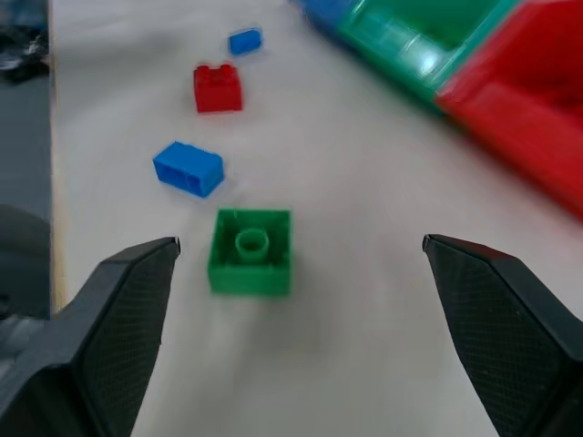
Estimate the distance from the camera to the point at (158, 229).

0.176 meters

What's the length of the vector from the point at (500, 388) to the point at (543, 309)?

0.019 meters

Depth estimate for the point at (500, 388), please.

0.069 meters

how far away is the point at (543, 309) from the camera in this shot

0.062 meters

What's farther from the viewpoint: the point at (217, 408) or the point at (209, 304)?

the point at (209, 304)

What's the depth to the point at (249, 290)?

0.147 meters

Straight-line distance, the point at (217, 408) to the point at (209, 304)?

0.042 meters

Find the depth of the point at (230, 254).

0.152 meters

